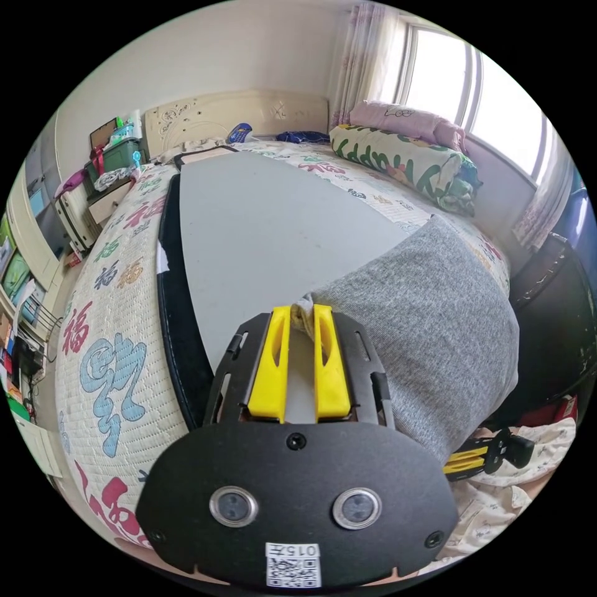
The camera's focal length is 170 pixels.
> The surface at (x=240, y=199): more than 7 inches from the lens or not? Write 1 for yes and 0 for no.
1
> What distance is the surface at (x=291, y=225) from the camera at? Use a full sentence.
From the viewpoint of this photo, the surface at (x=291, y=225) is 14 inches away.
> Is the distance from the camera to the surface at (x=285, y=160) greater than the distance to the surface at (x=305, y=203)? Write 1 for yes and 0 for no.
1
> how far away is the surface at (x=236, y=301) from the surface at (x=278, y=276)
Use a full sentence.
In the real scene, the surface at (x=278, y=276) and the surface at (x=236, y=301) are separated by 3 inches, point to point.
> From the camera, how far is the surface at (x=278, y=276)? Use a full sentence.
From the viewpoint of this photo, the surface at (x=278, y=276) is 11 inches away.
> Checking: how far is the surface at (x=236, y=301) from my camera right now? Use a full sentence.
Looking through the camera, the surface at (x=236, y=301) is about 9 inches away.
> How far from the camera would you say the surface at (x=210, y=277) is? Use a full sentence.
The depth of the surface at (x=210, y=277) is 10 inches.
